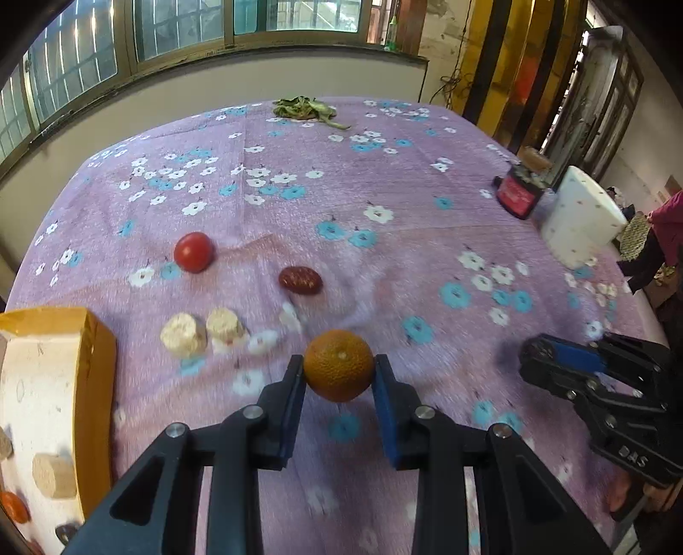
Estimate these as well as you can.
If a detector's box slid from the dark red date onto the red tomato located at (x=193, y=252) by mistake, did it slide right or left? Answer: Left
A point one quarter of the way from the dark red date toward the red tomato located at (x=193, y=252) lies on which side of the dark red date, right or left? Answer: Left
